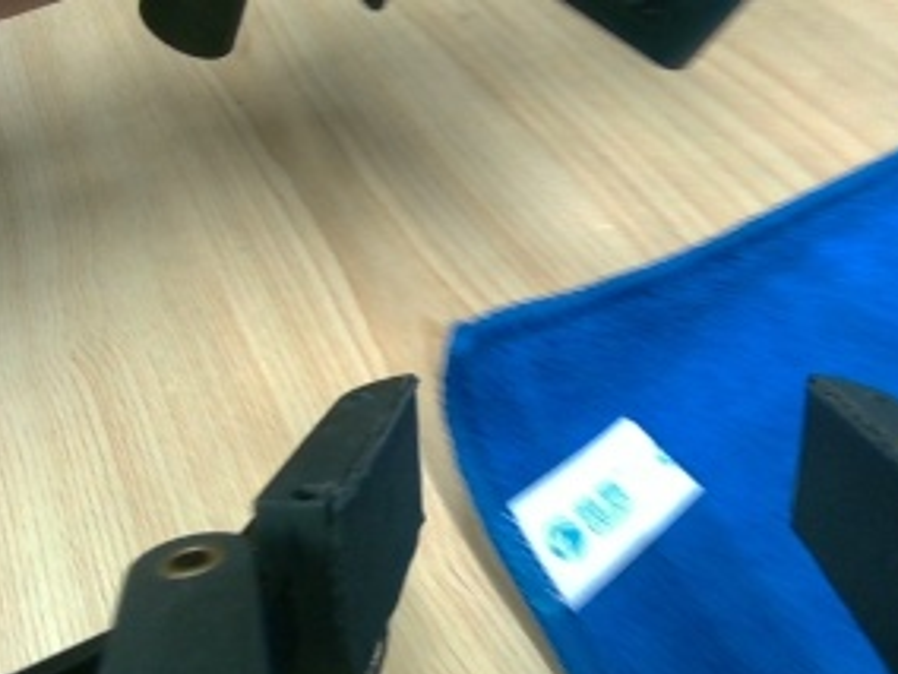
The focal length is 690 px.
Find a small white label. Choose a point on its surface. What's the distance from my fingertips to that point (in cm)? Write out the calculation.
Where the fingertips would meet: pixel (606, 419), depth ≈ 11.2 cm
Small white label: pixel (605, 501), depth ≈ 13.8 cm
Forward = object depth - fingertip depth = 13.8 - 11.2 = 2.6 cm
Right of the fingertips ≈ 0.2 cm
Down from the fingertips ≈ 1.8 cm
Total distance = √(forward² + right² + down²) = √(2.6² + 0.2² + 1.8²) = 3.2 cm
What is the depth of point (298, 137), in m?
0.208
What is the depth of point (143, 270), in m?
0.182
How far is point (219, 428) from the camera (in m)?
0.155
